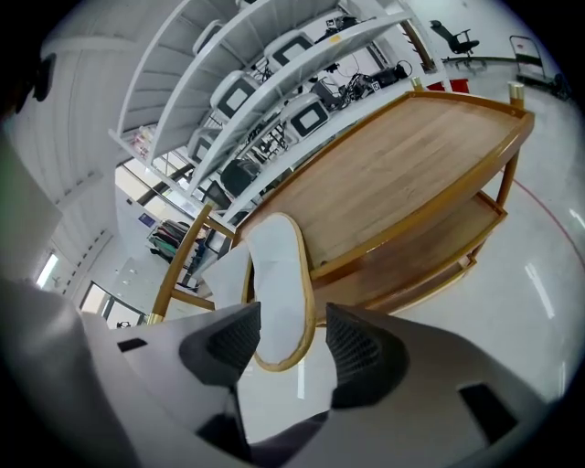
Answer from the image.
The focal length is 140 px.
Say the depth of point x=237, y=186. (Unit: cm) 115.8 centimetres
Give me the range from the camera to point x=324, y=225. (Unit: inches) 7.4 inches
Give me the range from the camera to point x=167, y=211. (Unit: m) 3.612 metres
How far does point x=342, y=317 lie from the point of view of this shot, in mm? 74 millimetres
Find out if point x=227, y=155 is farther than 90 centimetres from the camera yes
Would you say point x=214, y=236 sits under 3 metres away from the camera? yes
